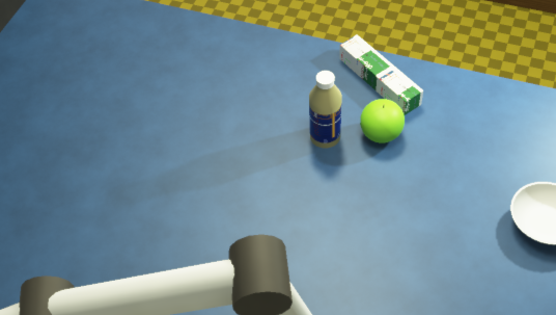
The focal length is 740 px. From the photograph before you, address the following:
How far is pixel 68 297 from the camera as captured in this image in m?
0.798

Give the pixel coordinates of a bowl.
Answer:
(549, 213)

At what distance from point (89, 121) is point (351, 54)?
0.519m

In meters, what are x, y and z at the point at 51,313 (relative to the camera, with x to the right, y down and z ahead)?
(-0.247, 0.169, 0.798)

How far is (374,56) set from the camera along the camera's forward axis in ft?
4.698

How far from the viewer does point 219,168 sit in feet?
4.401

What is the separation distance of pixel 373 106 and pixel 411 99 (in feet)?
0.294

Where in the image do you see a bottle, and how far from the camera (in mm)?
[325, 111], 1276 mm

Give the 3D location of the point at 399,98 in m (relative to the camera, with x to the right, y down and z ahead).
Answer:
(0.223, -0.108, 1.372)

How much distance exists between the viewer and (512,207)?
122.8 cm

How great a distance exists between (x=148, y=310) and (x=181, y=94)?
744mm

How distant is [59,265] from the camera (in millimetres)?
1237

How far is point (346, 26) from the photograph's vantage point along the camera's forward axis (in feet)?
8.626

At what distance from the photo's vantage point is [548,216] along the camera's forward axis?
4.076 feet

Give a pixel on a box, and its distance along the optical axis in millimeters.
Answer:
(381, 74), 1404 millimeters

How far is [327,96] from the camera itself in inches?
49.60
